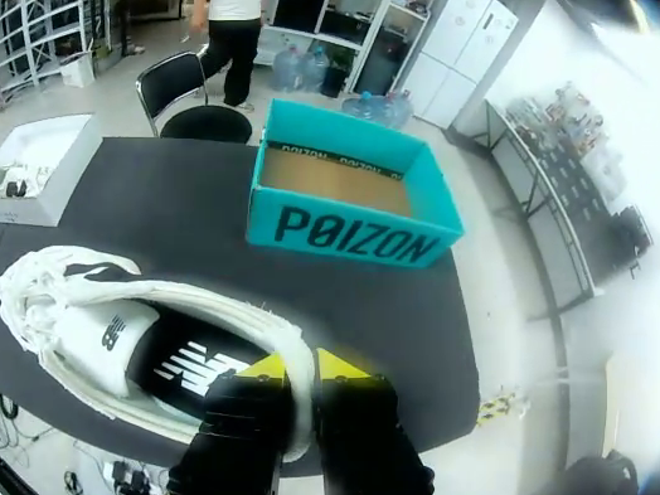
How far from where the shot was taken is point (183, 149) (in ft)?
1.818

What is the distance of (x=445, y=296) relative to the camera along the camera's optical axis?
1.939 ft

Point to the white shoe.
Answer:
(126, 336)

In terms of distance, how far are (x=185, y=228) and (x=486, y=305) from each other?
1981mm

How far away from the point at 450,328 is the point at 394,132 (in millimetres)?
481

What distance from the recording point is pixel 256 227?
0.447 m

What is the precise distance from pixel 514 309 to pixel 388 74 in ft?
8.599

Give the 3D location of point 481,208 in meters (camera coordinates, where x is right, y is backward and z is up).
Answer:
(1.508, -2.307, 0.387)

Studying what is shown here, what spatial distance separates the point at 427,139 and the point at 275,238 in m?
2.705

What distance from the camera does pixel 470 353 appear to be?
0.539 metres

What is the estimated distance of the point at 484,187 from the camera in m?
2.568

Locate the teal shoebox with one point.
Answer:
(352, 205)

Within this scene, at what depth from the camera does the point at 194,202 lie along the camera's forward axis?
0.496 meters

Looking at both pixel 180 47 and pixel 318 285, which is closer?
pixel 318 285

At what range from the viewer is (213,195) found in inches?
20.41

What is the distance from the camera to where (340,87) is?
231.9 centimetres

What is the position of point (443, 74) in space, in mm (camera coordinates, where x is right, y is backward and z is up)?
(1292, -2271, 1875)

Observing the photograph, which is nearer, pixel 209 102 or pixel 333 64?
pixel 209 102

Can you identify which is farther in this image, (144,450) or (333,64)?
(333,64)
